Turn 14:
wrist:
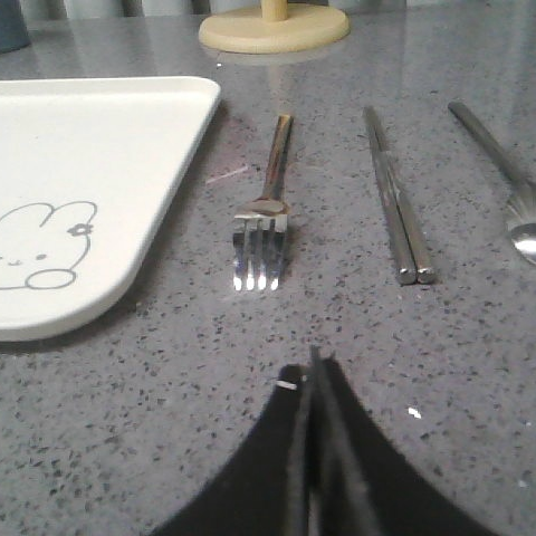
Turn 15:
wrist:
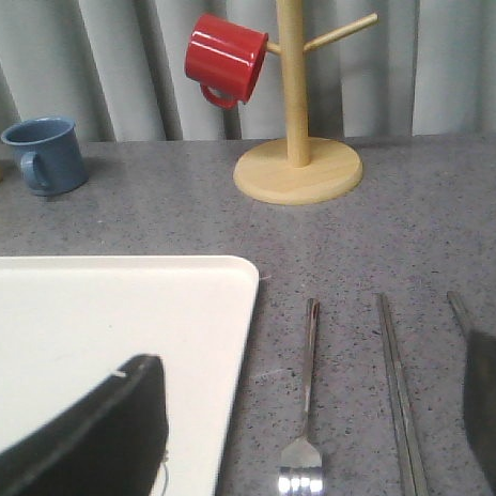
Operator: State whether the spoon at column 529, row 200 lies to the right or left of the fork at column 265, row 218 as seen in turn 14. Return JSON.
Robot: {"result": "right"}
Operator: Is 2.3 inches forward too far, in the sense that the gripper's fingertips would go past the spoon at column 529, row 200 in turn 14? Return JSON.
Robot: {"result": false}
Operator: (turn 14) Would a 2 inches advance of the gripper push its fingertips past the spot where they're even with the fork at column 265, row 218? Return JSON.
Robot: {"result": false}
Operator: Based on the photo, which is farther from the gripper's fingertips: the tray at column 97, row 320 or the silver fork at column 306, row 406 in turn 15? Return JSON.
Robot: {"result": "tray"}
